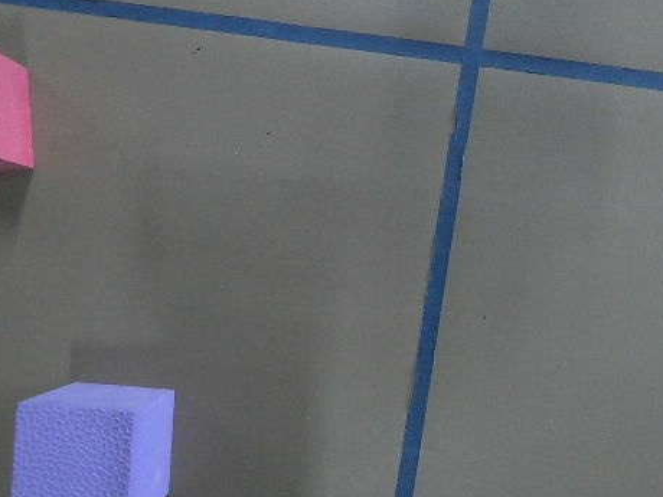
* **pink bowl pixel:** not in view
